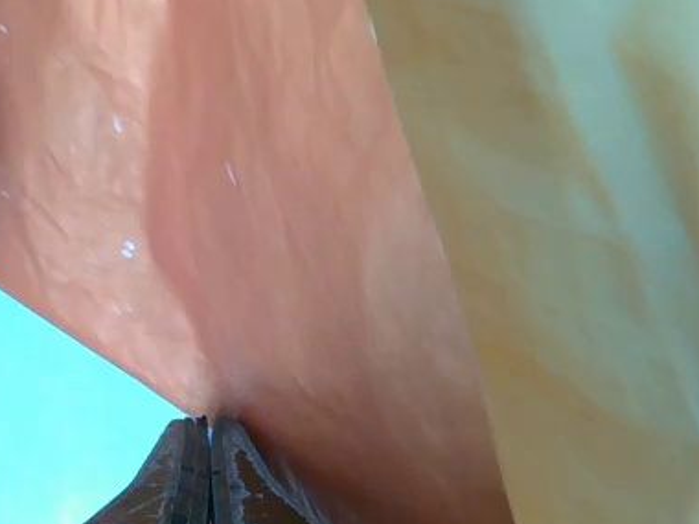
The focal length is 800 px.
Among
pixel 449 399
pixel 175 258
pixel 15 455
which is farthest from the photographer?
pixel 15 455

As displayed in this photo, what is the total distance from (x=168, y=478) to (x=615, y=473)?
0.062m

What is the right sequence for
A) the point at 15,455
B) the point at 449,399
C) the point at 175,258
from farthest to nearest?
the point at 15,455 > the point at 175,258 > the point at 449,399

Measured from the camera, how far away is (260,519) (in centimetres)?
9.1

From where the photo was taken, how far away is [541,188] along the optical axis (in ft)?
0.379

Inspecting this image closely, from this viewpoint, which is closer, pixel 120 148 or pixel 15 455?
pixel 120 148

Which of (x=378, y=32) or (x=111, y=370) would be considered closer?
(x=378, y=32)

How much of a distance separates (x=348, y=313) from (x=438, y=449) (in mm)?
25

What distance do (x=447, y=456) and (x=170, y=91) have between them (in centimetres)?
7.7

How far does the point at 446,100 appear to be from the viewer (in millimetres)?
120

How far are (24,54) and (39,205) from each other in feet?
0.098

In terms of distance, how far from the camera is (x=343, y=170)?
12.5 cm

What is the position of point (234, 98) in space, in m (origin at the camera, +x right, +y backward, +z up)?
(-0.019, -0.131, 0.027)

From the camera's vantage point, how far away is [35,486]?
0.587 ft

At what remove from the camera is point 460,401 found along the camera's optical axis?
12.0 cm

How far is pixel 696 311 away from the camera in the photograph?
0.109m

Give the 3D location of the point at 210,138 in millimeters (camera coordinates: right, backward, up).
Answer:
(-24, -136, 21)

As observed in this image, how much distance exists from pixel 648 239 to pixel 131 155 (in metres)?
0.088

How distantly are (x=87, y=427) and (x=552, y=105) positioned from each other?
11.5 cm

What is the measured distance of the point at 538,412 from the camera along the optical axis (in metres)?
0.118

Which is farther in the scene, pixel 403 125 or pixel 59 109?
pixel 59 109

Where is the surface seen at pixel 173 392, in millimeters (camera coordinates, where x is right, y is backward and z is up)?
(-34, -152, -26)

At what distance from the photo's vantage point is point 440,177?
12.2cm
